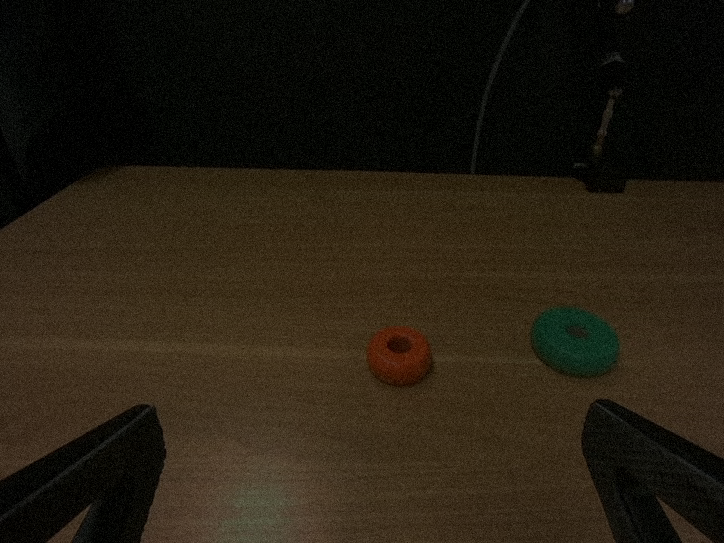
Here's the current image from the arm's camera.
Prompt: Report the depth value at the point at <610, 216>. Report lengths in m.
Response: ~0.504m.

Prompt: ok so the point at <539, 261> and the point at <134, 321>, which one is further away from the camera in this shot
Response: The point at <539, 261>.

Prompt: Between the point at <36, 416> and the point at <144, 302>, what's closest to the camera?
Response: The point at <36, 416>.

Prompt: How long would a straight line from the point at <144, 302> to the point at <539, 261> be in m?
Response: ~0.353m.

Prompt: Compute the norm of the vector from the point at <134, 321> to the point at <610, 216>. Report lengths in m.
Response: ~0.498m.

